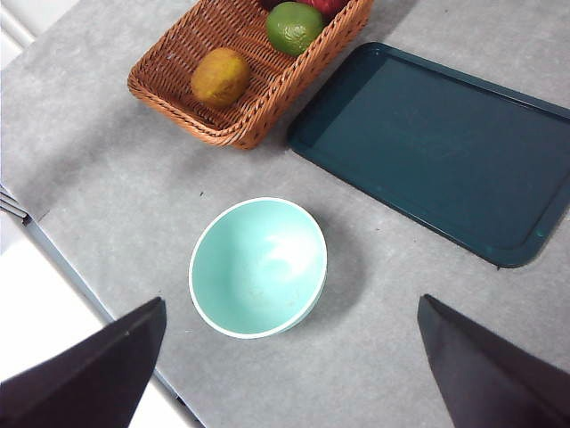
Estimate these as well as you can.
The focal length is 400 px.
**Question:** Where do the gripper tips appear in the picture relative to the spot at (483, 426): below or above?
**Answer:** The gripper tips appear above the spot at (483, 426) in the picture.

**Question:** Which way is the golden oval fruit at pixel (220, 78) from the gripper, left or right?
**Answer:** My answer: left.

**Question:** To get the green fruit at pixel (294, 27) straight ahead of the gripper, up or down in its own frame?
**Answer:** Shift up.

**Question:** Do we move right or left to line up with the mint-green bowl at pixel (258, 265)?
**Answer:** I'd say left.

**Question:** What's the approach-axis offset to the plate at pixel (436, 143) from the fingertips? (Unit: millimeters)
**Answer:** 285 millimeters in the pointing direction.

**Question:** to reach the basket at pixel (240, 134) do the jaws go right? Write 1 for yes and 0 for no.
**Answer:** 0

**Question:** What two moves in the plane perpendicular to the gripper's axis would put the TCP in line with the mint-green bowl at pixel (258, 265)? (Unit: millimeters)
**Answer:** You'd move 33 millimeters left and 116 millimeters down.

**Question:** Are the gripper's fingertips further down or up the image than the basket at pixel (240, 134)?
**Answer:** The gripper's fingertips are further down in the image.

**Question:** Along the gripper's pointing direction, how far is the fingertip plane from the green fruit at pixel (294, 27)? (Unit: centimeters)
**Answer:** Something like 37.8 centimeters.

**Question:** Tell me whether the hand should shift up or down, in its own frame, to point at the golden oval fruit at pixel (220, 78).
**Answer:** Move up.

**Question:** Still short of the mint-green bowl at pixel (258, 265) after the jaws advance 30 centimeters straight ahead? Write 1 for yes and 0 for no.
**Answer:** 0

